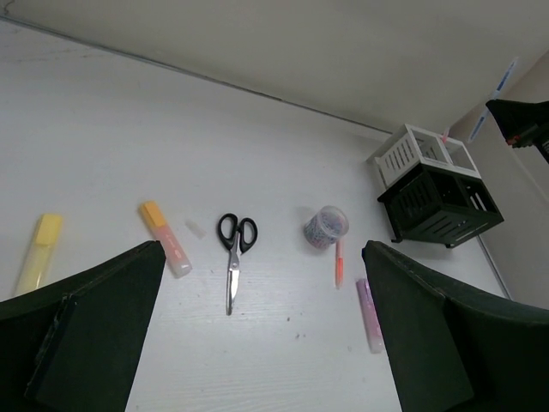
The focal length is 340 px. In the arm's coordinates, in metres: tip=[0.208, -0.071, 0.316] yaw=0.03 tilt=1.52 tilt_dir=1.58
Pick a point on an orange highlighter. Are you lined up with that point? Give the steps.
Orange highlighter: pixel (177, 261)
Where the gripper would land if it went straight down: (157, 371)
Gap right in the picture ≈ -0.001 m
Gap up in the picture ≈ 0.135 m
Picture right, in the arm's axes = (cos(yaw), sin(yaw)) = (cos(0.03), sin(0.03)) = (1.000, 0.030)
Picture up, in the arm's axes = (-sin(yaw), cos(yaw)) = (-0.030, 1.000)
Move = gap right · picture right + gap up · picture up = -0.001 · (1.000, 0.030) + 0.135 · (-0.030, 1.000) = (-0.005, 0.135) m
Target = tip + move = (0.208, -0.071) + (-0.005, 0.135) = (0.203, 0.064) m
Length of the move = √((-0.005)² + 0.135²) = 0.135 m
Lined up (within 0.02 m)? 0.135 ≥ 0.02, so no
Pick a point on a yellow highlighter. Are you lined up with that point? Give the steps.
Yellow highlighter: pixel (40, 251)
Where the gripper would land if it went straight down: (157, 371)
Gap right in the picture ≈ -0.157 m
Gap up in the picture ≈ 0.114 m
Picture right, in the arm's axes = (cos(yaw), sin(yaw)) = (cos(0.03), sin(0.03)) = (1.000, 0.030)
Picture up, in the arm's axes = (-sin(yaw), cos(yaw)) = (-0.030, 1.000)
Move = gap right · picture right + gap up · picture up = -0.157 · (1.000, 0.030) + 0.114 · (-0.030, 1.000) = (-0.160, 0.109) m
Target = tip + move = (0.208, -0.071) + (-0.160, 0.109) = (0.048, 0.038) m
Length of the move = √((-0.160)² + 0.109²) = 0.194 m
Lined up (within 0.02 m)? 0.194 ≥ 0.02, so no
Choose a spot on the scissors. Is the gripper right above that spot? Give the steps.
Scissors: pixel (235, 240)
Where the gripper would land if it went straight down: (157, 371)
Gap right in the picture ≈ 0.078 m
Gap up in the picture ≈ 0.190 m
Picture right, in the arm's axes = (cos(yaw), sin(yaw)) = (cos(0.03), sin(0.03)) = (1.000, 0.030)
Picture up, in the arm's axes = (-sin(yaw), cos(yaw)) = (-0.030, 1.000)
Move = gap right · picture right + gap up · picture up = 0.078 · (1.000, 0.030) + 0.190 · (-0.030, 1.000) = (0.072, 0.192) m
Target = tip + move = (0.208, -0.071) + (0.072, 0.192) = (0.280, 0.121) m
Length of the move = √(0.072² + 0.192²) = 0.205 m
Lined up (within 0.02 m)? 0.205 ≥ 0.02, so no
